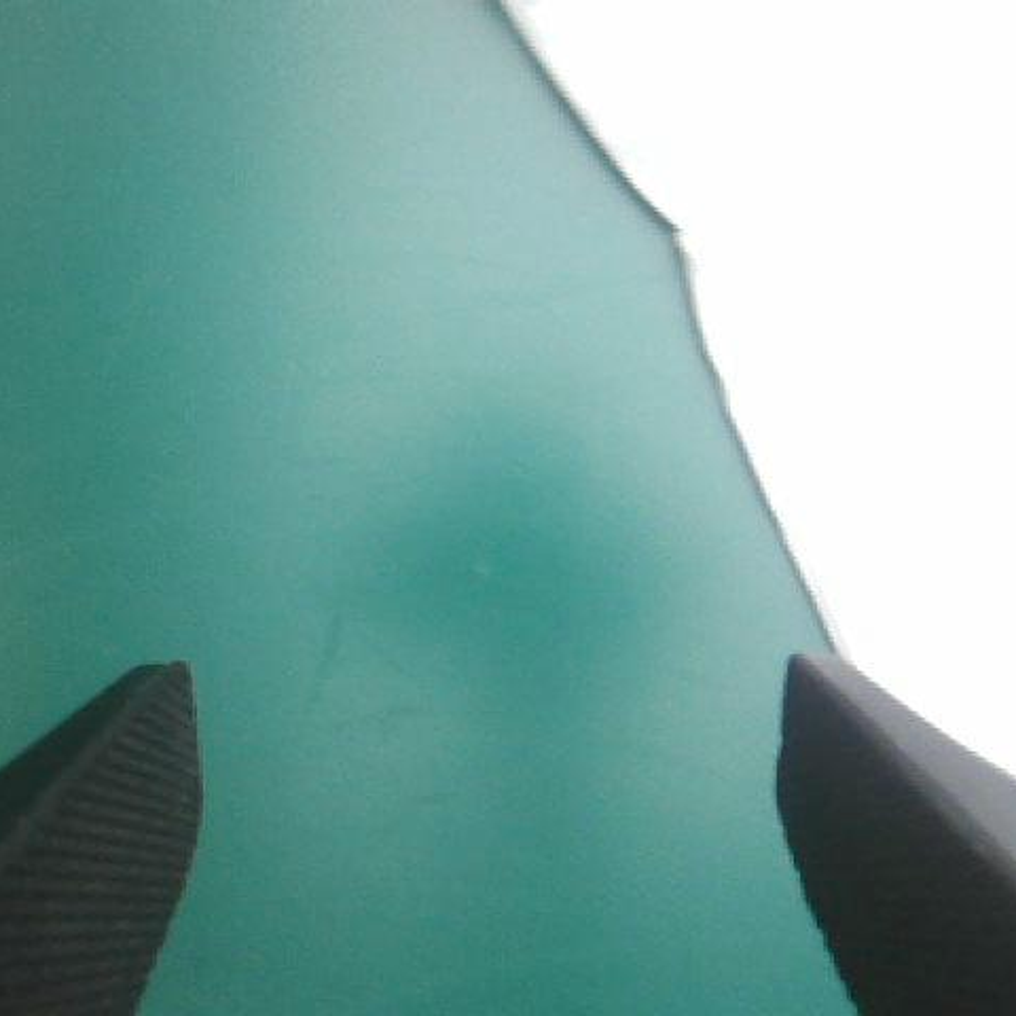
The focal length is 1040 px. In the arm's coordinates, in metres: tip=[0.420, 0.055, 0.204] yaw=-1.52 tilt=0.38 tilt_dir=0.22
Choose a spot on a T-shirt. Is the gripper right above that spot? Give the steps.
T-shirt: pixel (934, 316)
Going straight down, the gripper lands at: (503, 601)
Gap right in the picture ~ 0.097 m
Gap up in the picture ~ 0.068 m
Picture right, in the arm's axes = (cos(yaw), sin(yaw)) = (cos(-1.52), sin(-1.52)) = (0.051, -0.999)
Picture up, in the arm's axes = (-sin(yaw), cos(yaw)) = (0.999, 0.051)
Move = gap right * picture right + gap up * picture up = 0.097 * (0.051, -0.999) + 0.068 * (0.999, 0.051) = (0.073, -0.093) m
New position = tip + move = (0.420, 0.055) + (0.073, -0.093) = (0.493, -0.038) m
Length of the move = sqrt(0.073**2 + (-0.093)**2) = 0.118 m
Lined up (within 0.02 m)? 0.118 >= 0.02, so no
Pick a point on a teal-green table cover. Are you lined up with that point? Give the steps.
Teal-green table cover: pixel (214, 316)
Going straight down, the gripper lands at: (503, 601)
Gap right in the picture ~ -0.069 m
Gap up in the picture ~ 0.066 m
Picture right, in the arm's axes = (cos(yaw), sin(yaw)) = (cos(-1.52), sin(-1.52)) = (0.051, -0.999)
Picture up, in the arm's axes = (-sin(yaw), cos(yaw)) = (0.999, 0.051)
Move = gap right * picture right + gap up * picture up = -0.069 * (0.051, -0.999) + 0.066 * (0.999, 0.051) = (0.062, 0.072) m
New position = tip + move = (0.420, 0.055) + (0.062, 0.072) = (0.482, 0.127) m
Length of the move = sqrt(0.062**2 + 0.072**2) = 0.095 m
Lined up (within 0.02 m)? 0.095 >= 0.02, so no
